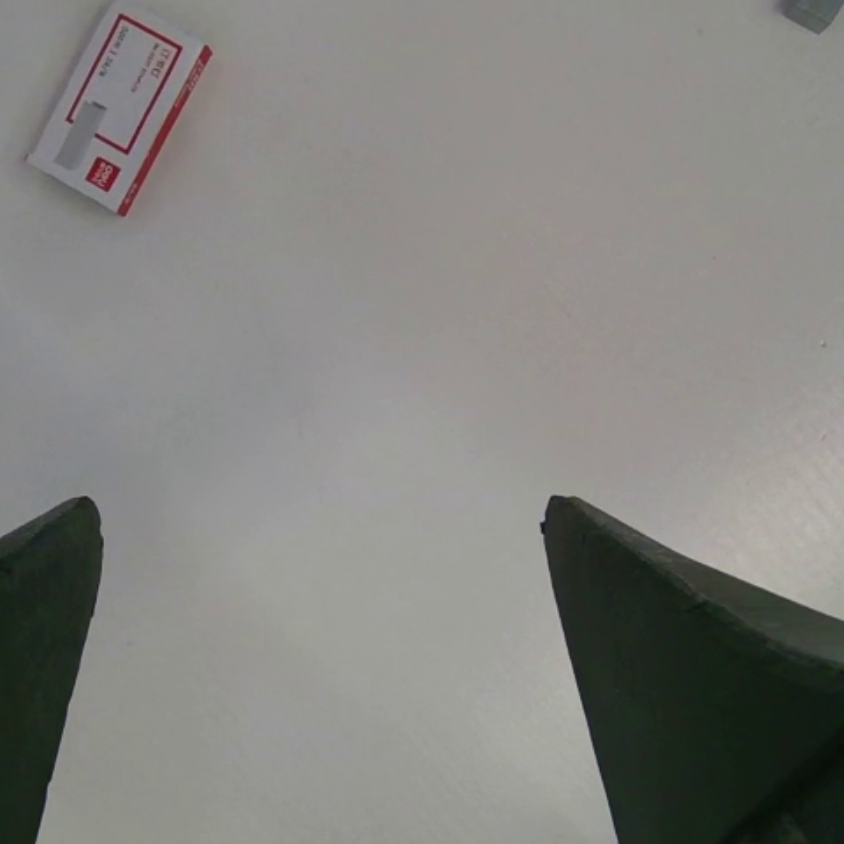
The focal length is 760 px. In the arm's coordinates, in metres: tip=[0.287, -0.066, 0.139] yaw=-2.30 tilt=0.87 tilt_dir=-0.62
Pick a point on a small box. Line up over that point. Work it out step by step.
Small box: at (143, 60)
Spot straight below the gripper: (373, 469)
Gap right in the image ≈ -0.080 m
Gap up in the image ≈ 0.147 m
Image right, in the arm's axes = (cos(yaw), sin(yaw)) = (cos(-2.30), sin(-2.30)) = (-0.666, -0.746)
Image up, in the arm's axes = (-sin(yaw), cos(yaw)) = (0.746, -0.666)
Move = gap right × image right + gap up × image up = -0.080 × (-0.666, -0.746) + 0.147 × (0.746, -0.666) = (0.163, -0.038) m
Target = tip + move = (0.287, -0.066) + (0.163, -0.038) = (0.450, -0.104) m
Length of the move = √(0.163² + (-0.038)²) = 0.167 m
Lined up already (within 0.02 m)? 0.167 ≥ 0.02, so no
